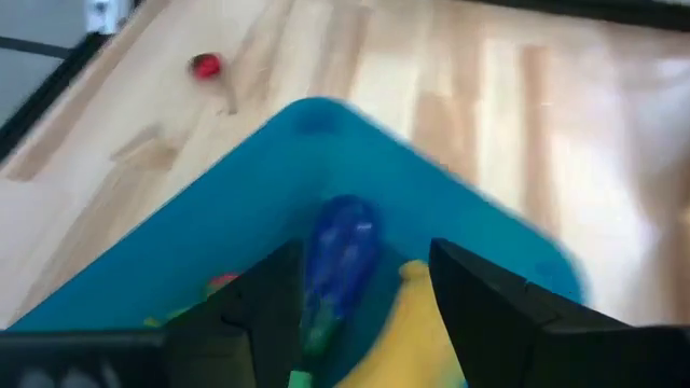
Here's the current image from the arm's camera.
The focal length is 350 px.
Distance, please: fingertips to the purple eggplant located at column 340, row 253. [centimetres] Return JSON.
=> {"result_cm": 3.8}
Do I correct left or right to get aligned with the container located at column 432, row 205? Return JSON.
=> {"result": "right"}
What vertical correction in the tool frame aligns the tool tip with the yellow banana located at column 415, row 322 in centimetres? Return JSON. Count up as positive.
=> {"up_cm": -3.9}
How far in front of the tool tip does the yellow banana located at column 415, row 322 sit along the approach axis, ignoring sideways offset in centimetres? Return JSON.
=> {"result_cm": 1.4}
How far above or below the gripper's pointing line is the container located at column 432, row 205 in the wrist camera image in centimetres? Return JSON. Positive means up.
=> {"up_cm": 0.2}
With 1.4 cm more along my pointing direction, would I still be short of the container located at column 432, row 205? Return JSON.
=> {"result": true}
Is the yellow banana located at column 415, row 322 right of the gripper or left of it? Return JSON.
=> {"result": "right"}
